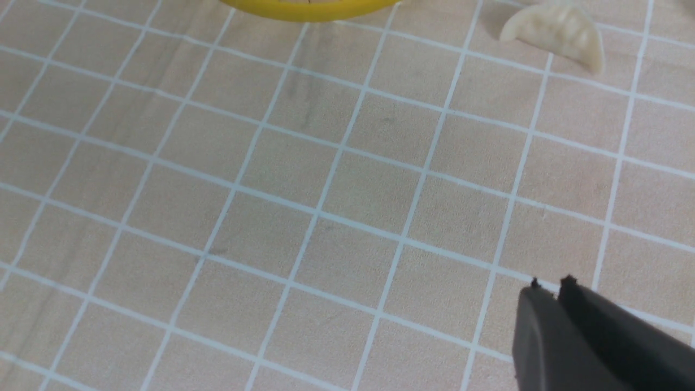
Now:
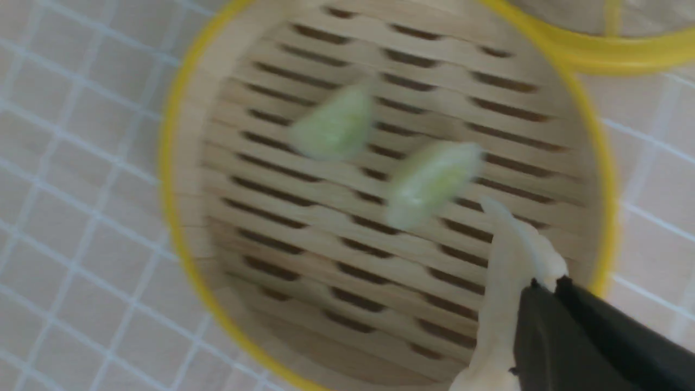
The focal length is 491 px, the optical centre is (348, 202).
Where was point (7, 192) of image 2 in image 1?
out of view
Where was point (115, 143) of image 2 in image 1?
out of view
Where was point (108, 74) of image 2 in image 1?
out of view
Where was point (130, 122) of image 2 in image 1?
out of view
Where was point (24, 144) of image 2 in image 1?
out of view
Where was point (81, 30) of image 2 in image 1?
out of view
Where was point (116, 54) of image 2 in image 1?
out of view
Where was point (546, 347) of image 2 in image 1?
on the gripper
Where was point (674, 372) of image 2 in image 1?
on the gripper
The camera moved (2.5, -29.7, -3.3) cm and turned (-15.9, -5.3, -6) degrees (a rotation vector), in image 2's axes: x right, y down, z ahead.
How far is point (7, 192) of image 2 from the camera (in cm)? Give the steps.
Same point in image 1: out of view, so can't triangulate
Estimated depth ≈ 34.5 cm
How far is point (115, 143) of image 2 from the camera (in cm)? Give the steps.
Same point in image 1: out of view, so can't triangulate
Estimated depth ≈ 33.5 cm
